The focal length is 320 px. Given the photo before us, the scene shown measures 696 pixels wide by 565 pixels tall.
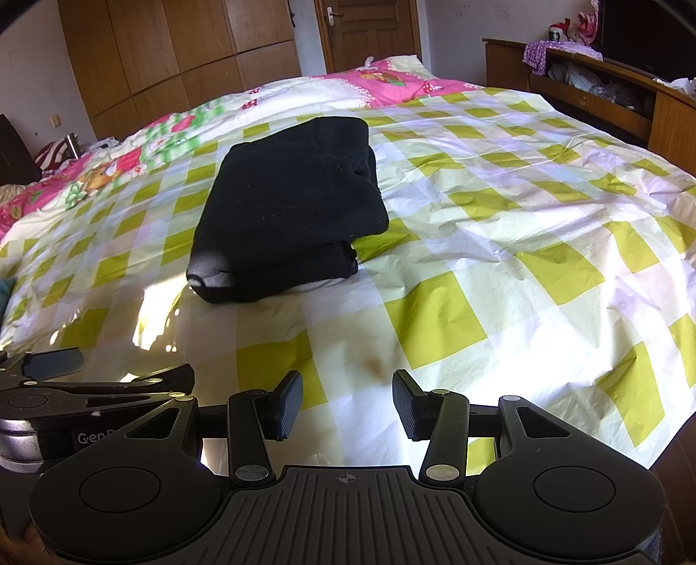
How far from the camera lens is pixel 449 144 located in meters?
0.410

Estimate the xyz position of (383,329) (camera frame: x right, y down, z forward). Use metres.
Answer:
(0.022, 0.019, 0.207)

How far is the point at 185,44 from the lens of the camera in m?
1.488

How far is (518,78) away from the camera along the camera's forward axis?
100.3cm

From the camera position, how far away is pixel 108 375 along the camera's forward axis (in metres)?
0.215

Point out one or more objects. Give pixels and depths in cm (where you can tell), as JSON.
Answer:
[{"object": "yellow-and-white checked bedspread", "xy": [500, 270], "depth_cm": 21.0}, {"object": "low wooden cabinet", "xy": [609, 104]}]

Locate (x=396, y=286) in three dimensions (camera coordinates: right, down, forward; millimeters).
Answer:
(34, -9, 231)

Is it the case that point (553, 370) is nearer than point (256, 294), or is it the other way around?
point (553, 370)

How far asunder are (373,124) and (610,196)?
390mm

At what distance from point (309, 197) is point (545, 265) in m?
0.188

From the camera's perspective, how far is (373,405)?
0.182 m

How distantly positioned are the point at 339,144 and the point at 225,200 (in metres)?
0.137

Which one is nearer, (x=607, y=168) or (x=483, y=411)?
(x=483, y=411)

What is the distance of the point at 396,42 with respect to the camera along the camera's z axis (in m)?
2.244

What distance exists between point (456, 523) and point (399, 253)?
22.4 centimetres

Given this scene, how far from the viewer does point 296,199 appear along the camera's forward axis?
0.249 metres

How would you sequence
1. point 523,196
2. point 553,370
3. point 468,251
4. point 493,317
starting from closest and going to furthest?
1. point 553,370
2. point 493,317
3. point 468,251
4. point 523,196

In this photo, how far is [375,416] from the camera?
17.8 centimetres
